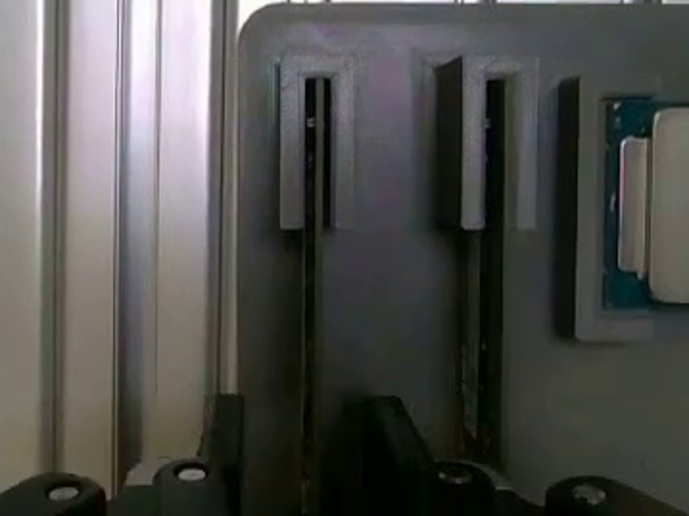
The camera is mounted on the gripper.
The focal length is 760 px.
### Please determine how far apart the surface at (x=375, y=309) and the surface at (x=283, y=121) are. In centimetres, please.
Roughly 5.1 centimeters.

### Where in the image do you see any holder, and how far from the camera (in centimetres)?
(x=403, y=298), 17.8 centimeters

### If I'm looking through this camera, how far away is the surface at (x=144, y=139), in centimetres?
Roughly 17.5 centimeters.

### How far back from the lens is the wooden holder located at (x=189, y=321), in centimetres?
Wooden holder not visible.

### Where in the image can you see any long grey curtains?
Not found.

